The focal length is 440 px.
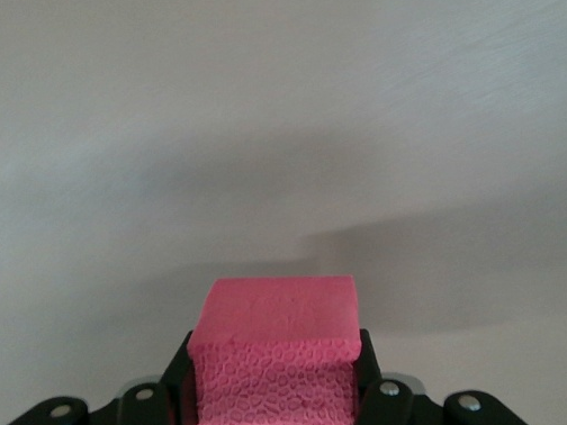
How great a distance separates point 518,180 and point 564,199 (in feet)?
0.086

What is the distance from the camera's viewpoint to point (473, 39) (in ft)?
0.684

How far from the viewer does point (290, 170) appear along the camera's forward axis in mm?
235

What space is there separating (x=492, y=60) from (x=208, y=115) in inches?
5.88

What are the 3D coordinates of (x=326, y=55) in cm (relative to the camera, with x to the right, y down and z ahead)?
(2.2, -8.1, 22.0)

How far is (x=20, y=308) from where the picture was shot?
27.5 centimetres

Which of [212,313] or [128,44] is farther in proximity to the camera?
[128,44]

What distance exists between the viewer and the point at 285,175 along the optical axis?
23.6cm

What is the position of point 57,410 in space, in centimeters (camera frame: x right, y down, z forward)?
(-5.4, 4.8, 11.0)

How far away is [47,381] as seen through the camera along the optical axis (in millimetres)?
283

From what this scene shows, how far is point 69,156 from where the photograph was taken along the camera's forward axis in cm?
25.1

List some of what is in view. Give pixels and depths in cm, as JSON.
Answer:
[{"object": "red block", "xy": [272, 370], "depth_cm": 14.0}]

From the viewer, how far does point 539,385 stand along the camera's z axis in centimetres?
24.1

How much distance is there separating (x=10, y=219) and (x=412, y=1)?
25.6 cm

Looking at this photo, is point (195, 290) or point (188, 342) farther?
point (195, 290)

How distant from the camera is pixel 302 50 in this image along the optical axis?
22.1 cm

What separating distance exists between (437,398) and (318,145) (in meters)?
0.161

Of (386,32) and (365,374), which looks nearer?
(365,374)
